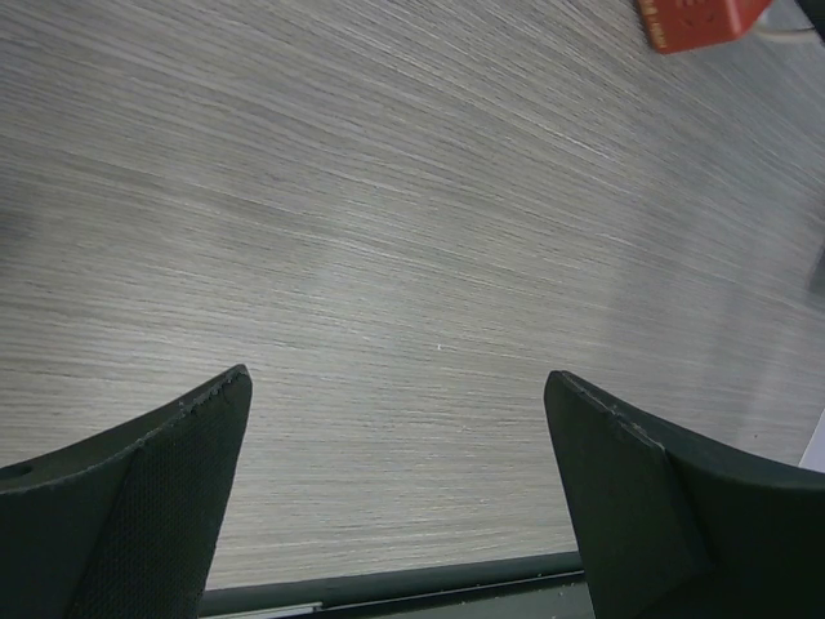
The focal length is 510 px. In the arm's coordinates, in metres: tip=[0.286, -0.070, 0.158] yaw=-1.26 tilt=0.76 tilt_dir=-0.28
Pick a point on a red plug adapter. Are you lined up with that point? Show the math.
Red plug adapter: at (679, 25)
Where the gripper would land if lowered straight down: (278, 281)
Error right in the image ~ 0.264 m
Error up in the image ~ 0.151 m
Image right, in the arm's axes = (cos(yaw), sin(yaw)) = (cos(-1.26), sin(-1.26)) = (0.306, -0.952)
Image up, in the arm's axes = (-sin(yaw), cos(yaw)) = (0.952, 0.306)
Move = error right * image right + error up * image up = 0.264 * (0.306, -0.952) + 0.151 * (0.952, 0.306) = (0.225, -0.205) m
New position = tip + move = (0.286, -0.070) + (0.225, -0.205) = (0.511, -0.275) m
Length of the move = sqrt(0.225**2 + (-0.205)**2) = 0.304 m
Lined up (within 0.02 m)? 0.304 >= 0.02, so no
